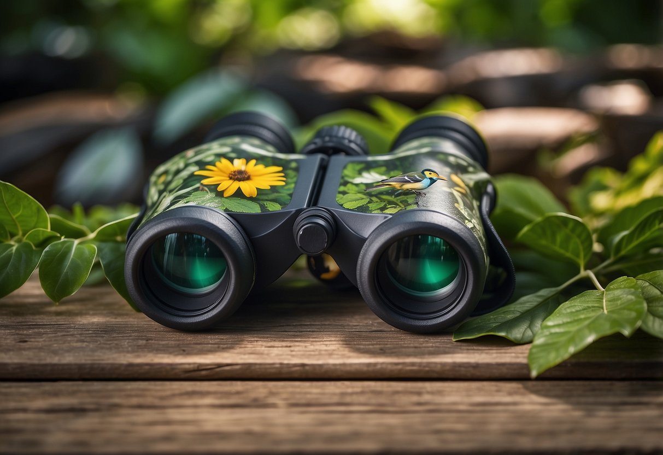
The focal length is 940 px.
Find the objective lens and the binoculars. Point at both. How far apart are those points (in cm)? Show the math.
Objective lens: pixel (188, 262), depth ≈ 34.4 cm
Binoculars: pixel (323, 221), depth ≈ 33.5 cm
Difference across the image ≈ 5.2 cm
Depth difference = 34.4 − 33.5 = 0.9 cm
Total distance = √(difference across the image² + depth difference²) = √(5.2² + 0.9²) = 5.3 cm
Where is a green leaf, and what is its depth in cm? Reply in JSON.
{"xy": [587, 323], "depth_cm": 30.5}
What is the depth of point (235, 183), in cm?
35.2
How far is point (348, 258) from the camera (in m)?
0.34
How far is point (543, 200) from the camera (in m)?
0.42
